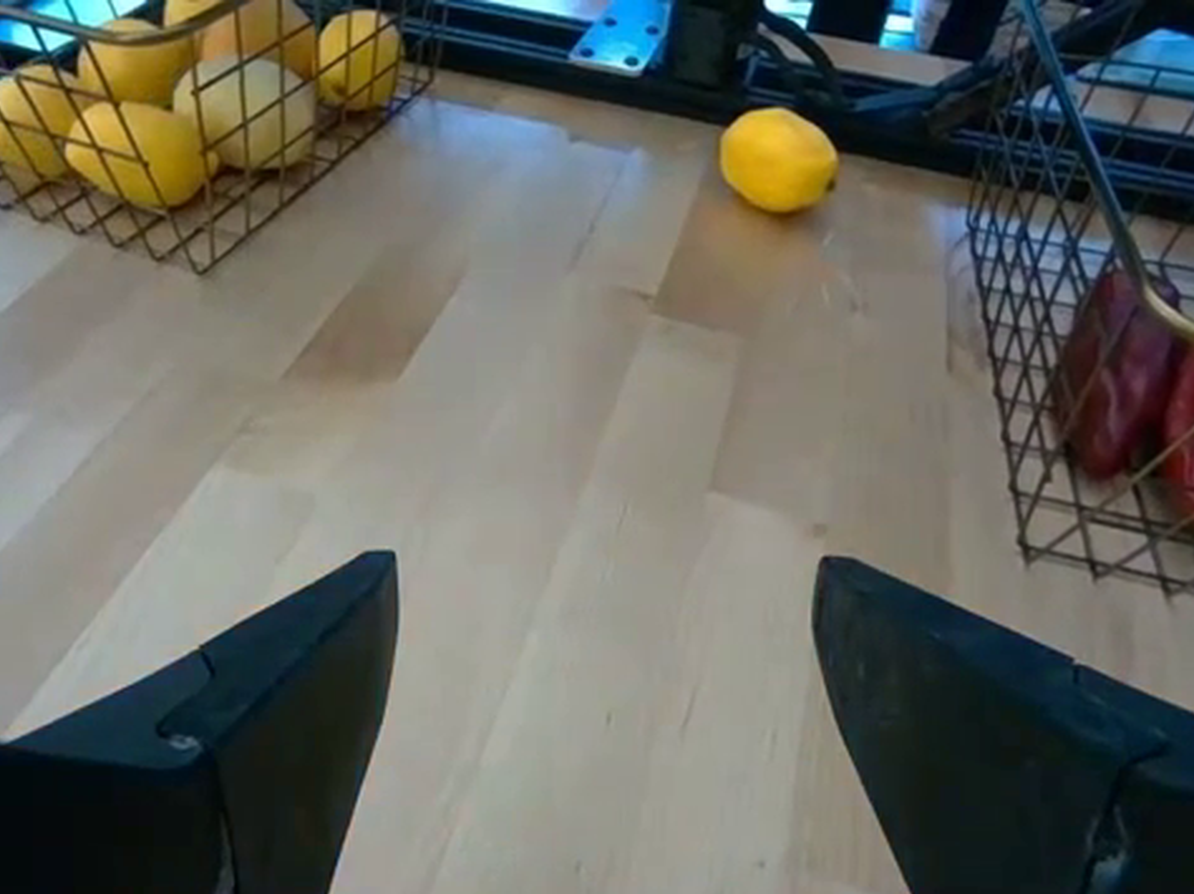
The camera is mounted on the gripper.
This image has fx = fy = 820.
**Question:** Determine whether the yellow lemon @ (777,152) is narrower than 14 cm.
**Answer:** yes

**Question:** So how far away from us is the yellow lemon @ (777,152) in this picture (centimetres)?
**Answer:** 42.8 cm

